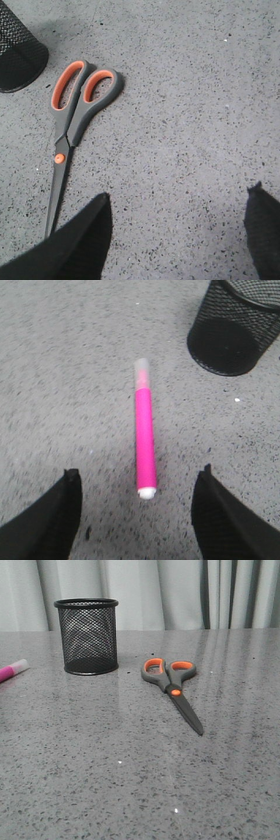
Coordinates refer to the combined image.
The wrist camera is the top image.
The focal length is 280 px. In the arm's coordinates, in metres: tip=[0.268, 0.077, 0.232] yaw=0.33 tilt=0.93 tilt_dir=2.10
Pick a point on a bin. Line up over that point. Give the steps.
Bin: pixel (14, 49)
Where the gripper would land: (223, 253)
Error right in the image ≈ -0.202 m
Error up in the image ≈ 0.218 m
Image right, in the arm's axes = (cos(yaw), sin(yaw)) = (cos(0.33), sin(0.33)) = (0.946, 0.324)
Image up, in the arm's axes = (-sin(yaw), cos(yaw)) = (-0.324, 0.946)
Move = error right × image right + error up × image up = -0.202 × (0.946, 0.324) + 0.218 × (-0.324, 0.946) = (-0.262, 0.141) m
Goal = tip + move = (0.268, 0.077) + (-0.262, 0.141) = (0.006, 0.218) m
Distance to move = √((-0.262)² + 0.141²) = 0.298 m
Lined up to begin with (within 0.02 m)? 0.298 ≥ 0.02, so no
